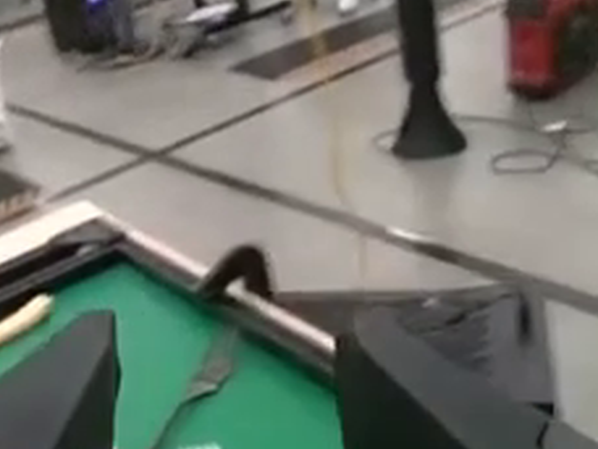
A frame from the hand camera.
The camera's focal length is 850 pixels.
more distant: the point at <575, 9> or the point at <95, 361> = the point at <575, 9>
true distance the point at <559, 431> to the point at <198, 9> = 5418 mm
the point at <198, 9> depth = 5277 mm
estimated depth of the point at <559, 431> = 78 mm
